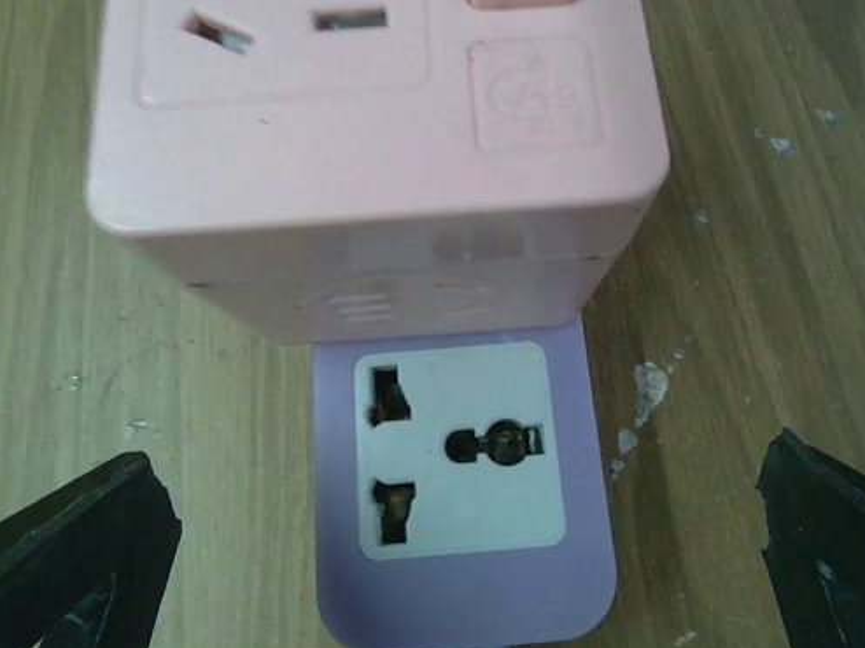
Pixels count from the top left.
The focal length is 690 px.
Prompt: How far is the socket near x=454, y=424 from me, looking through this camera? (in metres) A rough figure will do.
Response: 0.12

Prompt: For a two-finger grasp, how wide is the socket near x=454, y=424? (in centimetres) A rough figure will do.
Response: 3

